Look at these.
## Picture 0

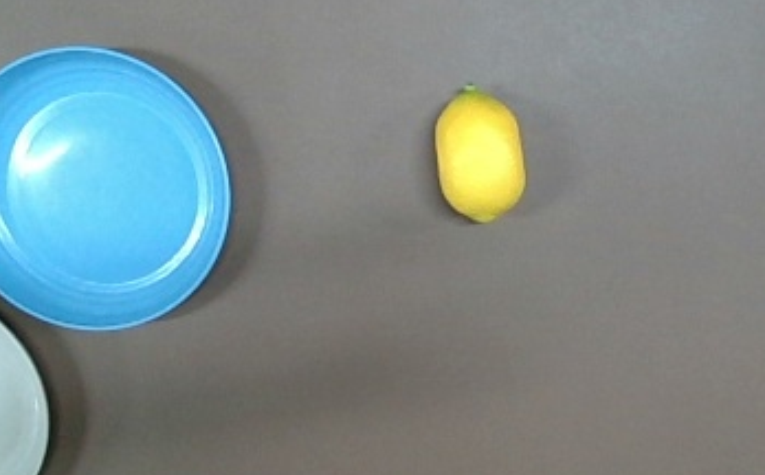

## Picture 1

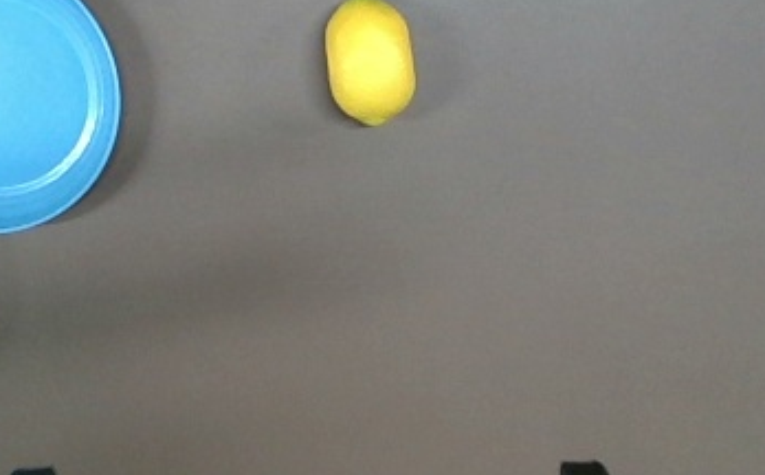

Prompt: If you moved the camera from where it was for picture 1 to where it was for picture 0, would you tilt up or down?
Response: Up

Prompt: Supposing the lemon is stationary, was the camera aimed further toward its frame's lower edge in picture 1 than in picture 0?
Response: Yes

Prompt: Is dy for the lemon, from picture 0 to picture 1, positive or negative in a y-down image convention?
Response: Negative

